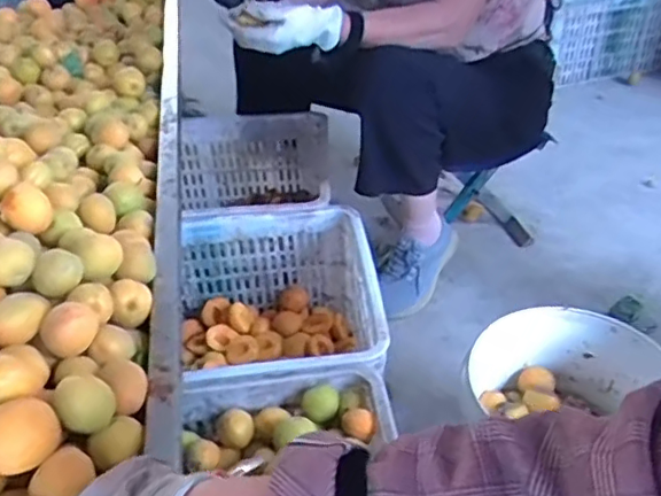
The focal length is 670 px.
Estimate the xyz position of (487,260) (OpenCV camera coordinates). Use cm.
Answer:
(29.0, 2.2, 124.6)

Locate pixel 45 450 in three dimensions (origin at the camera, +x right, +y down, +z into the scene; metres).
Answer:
(-0.206, 0.146, 0.487)

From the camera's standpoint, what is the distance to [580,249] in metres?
1.218

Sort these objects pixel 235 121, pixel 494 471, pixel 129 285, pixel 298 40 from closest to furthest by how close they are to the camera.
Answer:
pixel 494 471 → pixel 129 285 → pixel 298 40 → pixel 235 121

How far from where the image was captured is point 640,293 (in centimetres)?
113.4

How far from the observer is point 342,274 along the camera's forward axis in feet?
3.792

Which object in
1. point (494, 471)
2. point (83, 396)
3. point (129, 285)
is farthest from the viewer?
point (129, 285)

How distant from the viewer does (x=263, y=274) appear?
114.9 cm

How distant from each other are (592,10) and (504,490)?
1166mm

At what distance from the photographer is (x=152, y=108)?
1.027m

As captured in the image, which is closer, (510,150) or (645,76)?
(510,150)

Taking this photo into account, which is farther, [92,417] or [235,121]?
[235,121]

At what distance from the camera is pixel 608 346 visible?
0.870 m

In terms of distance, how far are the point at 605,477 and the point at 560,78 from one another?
130.3 cm

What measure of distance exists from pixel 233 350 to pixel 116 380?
1.565ft

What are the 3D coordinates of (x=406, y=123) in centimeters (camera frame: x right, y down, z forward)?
(11.4, -18.6, 100.7)

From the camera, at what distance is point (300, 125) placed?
4.197ft

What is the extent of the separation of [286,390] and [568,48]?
1012 millimetres

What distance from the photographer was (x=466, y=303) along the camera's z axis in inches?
47.48

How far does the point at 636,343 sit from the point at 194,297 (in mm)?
708

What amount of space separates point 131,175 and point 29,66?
40.3 cm

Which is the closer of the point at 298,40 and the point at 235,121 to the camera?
the point at 298,40

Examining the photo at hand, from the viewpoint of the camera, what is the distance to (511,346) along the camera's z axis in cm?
91.2
